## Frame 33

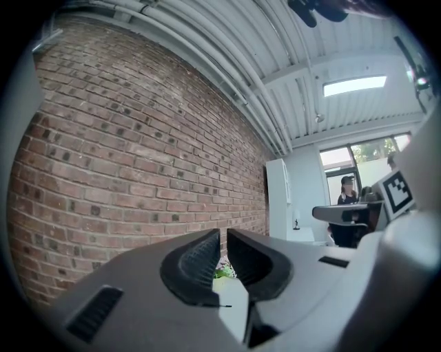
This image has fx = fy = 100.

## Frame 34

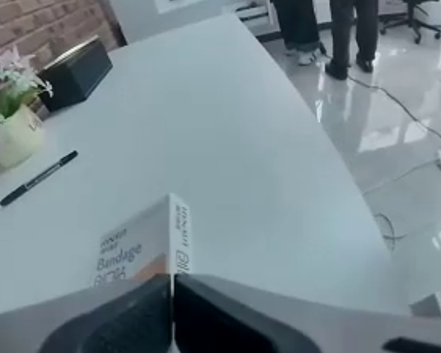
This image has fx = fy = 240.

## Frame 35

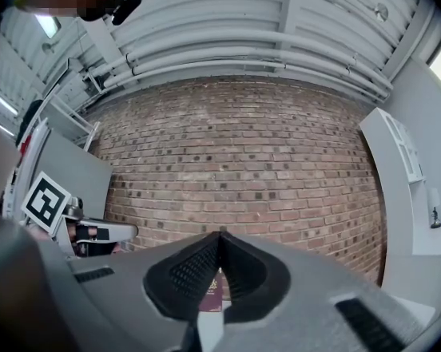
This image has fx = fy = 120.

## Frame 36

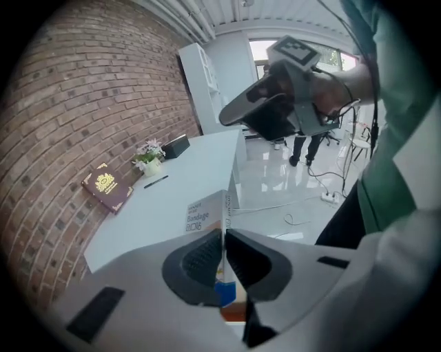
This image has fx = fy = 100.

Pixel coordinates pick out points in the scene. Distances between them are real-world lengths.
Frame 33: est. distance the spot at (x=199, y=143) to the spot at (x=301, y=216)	244.7 cm
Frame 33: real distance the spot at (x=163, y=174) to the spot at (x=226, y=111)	98.9 cm
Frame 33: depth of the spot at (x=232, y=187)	89.3 cm
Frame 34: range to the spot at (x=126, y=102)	38.5 cm
